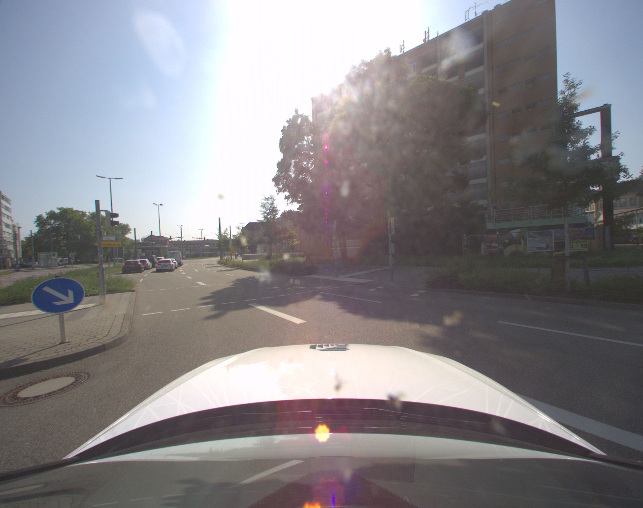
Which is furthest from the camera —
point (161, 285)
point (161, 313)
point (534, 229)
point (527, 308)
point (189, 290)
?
point (534, 229)

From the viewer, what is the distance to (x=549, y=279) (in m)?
7.25

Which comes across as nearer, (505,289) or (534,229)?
(505,289)

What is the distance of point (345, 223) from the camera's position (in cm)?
2175

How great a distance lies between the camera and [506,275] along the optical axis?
8.04 meters

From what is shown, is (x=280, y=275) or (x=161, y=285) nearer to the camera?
(x=161, y=285)

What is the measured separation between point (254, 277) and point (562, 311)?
16.0 m

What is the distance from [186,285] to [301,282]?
654 cm

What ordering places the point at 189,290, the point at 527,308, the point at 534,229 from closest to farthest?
the point at 527,308 < the point at 189,290 < the point at 534,229

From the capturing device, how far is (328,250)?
42.1 m

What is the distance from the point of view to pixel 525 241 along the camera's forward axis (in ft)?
49.4

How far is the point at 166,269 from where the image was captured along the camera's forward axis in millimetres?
26723

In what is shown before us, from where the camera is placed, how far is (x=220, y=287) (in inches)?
476

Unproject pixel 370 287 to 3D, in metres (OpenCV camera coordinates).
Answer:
(1.96, 1.52, 10.70)

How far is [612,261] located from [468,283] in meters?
9.47

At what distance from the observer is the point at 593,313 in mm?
5458

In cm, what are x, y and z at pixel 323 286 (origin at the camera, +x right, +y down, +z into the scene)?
(-11, 159, 1146)

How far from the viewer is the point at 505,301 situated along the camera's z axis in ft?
22.5

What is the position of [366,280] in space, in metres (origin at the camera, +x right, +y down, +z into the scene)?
(2.14, 1.48, 12.73)

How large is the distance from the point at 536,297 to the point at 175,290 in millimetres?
14182

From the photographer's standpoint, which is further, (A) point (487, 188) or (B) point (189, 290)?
(B) point (189, 290)

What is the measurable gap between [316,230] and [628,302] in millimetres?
25248

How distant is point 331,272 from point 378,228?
6205 mm
